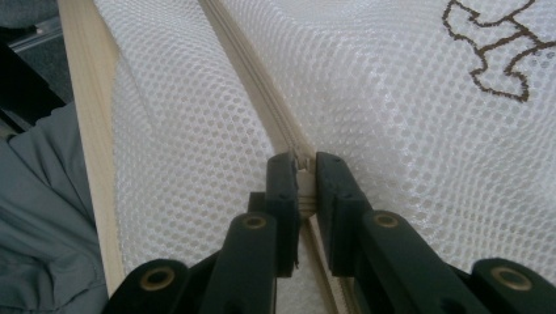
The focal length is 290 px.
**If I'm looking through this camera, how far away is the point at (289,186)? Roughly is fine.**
Roughly 0.08 m.

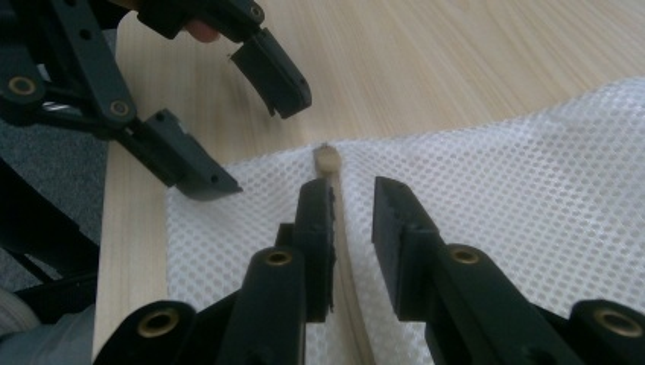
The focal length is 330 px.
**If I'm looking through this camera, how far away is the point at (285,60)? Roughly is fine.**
Roughly 0.16 m.

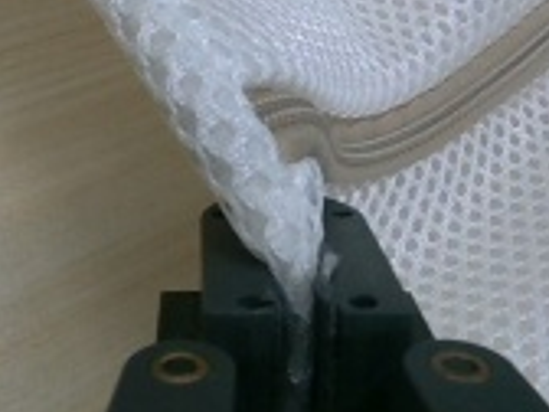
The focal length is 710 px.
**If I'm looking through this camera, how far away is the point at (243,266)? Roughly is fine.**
Roughly 0.09 m.

